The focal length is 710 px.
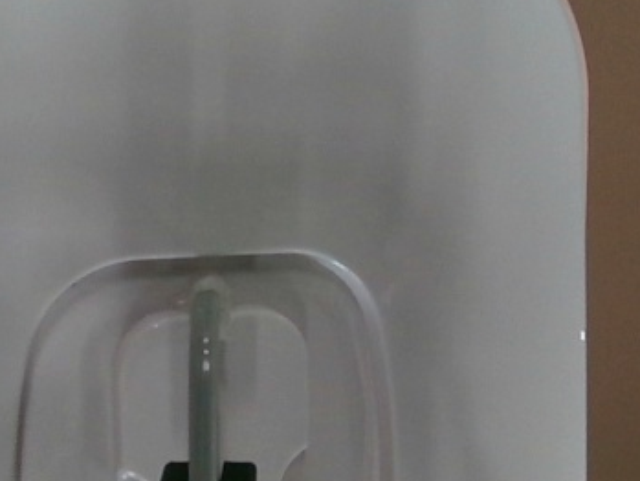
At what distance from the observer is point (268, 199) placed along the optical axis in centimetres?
20.1

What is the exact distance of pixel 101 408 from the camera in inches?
7.18

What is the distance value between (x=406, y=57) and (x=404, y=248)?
5.5 cm

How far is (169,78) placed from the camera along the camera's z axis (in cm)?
18.6

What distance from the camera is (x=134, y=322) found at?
186 mm

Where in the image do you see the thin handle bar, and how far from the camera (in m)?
(208, 360), 0.178 m

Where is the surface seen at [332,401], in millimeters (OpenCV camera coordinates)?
(3, 47, 210)

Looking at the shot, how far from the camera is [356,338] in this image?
212 millimetres

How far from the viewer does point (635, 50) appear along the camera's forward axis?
440mm

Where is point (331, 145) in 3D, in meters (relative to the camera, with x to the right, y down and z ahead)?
(0.003, -0.027, 0.204)

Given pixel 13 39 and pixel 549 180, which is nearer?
pixel 13 39

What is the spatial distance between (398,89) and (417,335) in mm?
73

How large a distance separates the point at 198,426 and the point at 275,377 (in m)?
0.03

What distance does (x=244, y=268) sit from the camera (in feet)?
0.66

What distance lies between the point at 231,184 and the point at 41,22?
6.5cm

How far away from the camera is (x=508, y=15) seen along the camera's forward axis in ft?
0.69

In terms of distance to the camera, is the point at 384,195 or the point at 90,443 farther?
the point at 384,195
